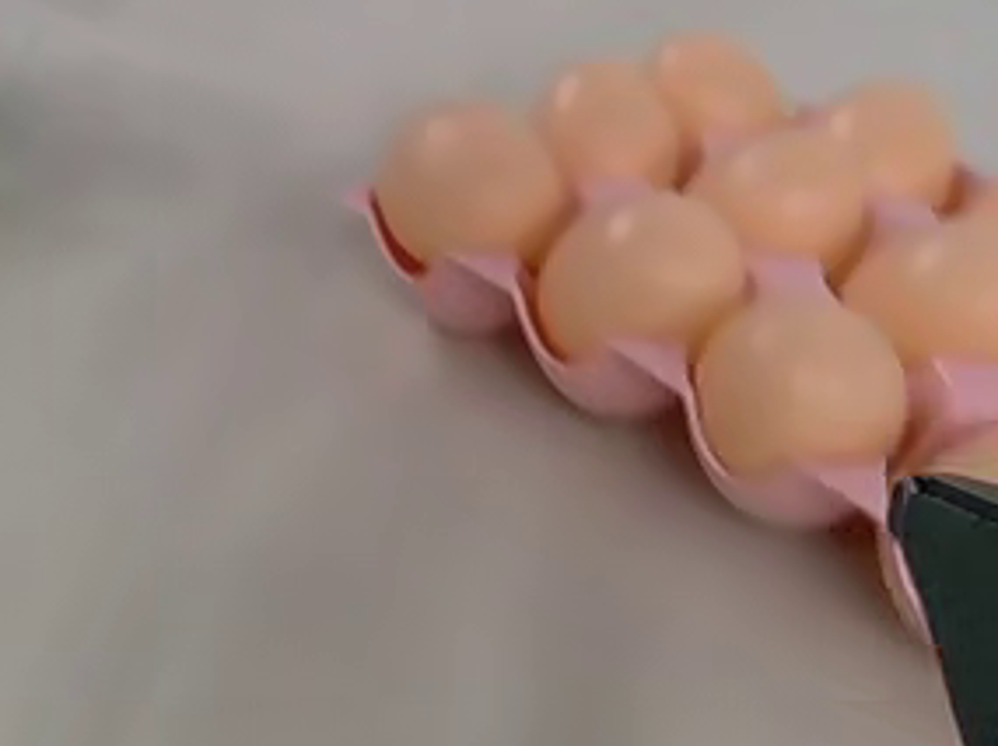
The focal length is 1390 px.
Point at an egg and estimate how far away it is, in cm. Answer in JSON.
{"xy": [649, 264], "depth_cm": 28.1}
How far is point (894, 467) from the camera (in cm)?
26.8
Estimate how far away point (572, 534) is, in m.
0.29
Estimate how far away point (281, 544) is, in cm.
28.0
